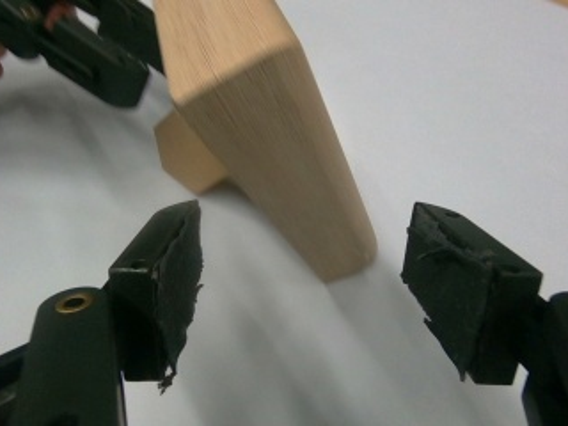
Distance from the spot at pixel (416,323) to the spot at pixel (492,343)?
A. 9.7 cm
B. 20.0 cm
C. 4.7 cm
A. 9.7 cm
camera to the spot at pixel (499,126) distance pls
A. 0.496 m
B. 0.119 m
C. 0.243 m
C. 0.243 m
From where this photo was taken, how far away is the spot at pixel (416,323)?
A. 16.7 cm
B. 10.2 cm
A. 16.7 cm
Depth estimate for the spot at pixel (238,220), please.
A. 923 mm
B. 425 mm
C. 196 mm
C. 196 mm
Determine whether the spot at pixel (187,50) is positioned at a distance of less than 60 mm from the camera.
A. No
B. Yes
A. No
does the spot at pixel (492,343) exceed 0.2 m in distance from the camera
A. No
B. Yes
A. No
